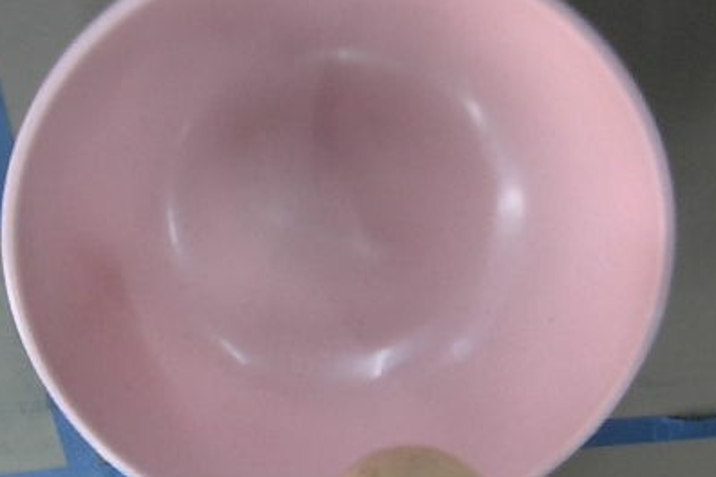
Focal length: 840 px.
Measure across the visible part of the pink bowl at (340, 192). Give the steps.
Actual size ≈ 14.8 cm
Edge pixels: (7, 286), (665, 163)
Size in the image = √((665 − 7)² + (286 − 163)²) = 669 px
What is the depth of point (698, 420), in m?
0.278
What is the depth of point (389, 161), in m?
0.234
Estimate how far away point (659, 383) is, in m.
0.273
